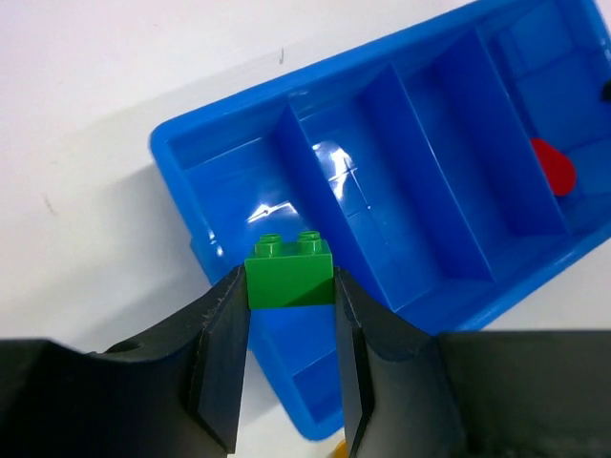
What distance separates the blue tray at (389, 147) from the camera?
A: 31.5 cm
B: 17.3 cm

A

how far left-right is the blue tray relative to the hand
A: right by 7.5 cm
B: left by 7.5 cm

A

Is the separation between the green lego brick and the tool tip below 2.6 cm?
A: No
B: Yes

B

